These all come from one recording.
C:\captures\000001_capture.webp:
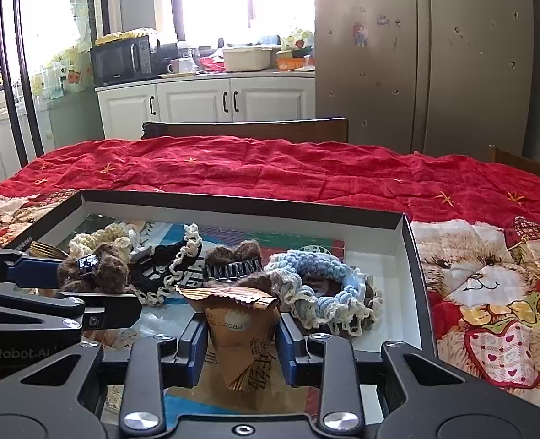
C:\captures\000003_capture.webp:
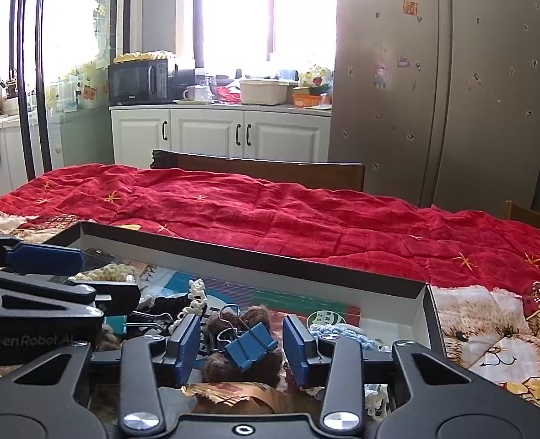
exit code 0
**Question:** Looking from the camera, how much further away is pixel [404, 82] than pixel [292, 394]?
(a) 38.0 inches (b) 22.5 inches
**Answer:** (a) 38.0 inches

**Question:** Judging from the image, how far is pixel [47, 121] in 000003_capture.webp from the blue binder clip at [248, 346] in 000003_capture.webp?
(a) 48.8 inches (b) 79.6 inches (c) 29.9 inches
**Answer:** (b) 79.6 inches

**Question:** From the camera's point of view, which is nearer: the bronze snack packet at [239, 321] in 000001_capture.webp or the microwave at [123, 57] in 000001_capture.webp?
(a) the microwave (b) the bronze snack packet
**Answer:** (b) the bronze snack packet

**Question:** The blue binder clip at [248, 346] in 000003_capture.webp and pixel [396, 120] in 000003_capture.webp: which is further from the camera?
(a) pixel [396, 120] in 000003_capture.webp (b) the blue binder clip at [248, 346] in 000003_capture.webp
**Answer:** (a) pixel [396, 120] in 000003_capture.webp

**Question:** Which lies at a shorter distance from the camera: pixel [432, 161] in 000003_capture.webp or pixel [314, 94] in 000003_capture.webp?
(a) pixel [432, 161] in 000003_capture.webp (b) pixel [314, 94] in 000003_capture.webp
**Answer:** (a) pixel [432, 161] in 000003_capture.webp

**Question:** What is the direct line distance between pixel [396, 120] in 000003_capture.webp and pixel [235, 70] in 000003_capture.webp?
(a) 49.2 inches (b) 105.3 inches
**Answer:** (a) 49.2 inches

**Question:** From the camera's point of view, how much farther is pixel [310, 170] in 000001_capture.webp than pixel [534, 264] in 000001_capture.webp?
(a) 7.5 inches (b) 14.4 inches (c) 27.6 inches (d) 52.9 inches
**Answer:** (a) 7.5 inches

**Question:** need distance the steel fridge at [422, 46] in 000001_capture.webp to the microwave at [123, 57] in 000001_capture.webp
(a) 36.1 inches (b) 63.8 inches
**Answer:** (b) 63.8 inches

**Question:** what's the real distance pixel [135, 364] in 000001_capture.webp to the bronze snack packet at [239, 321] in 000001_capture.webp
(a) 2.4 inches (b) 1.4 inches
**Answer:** (a) 2.4 inches

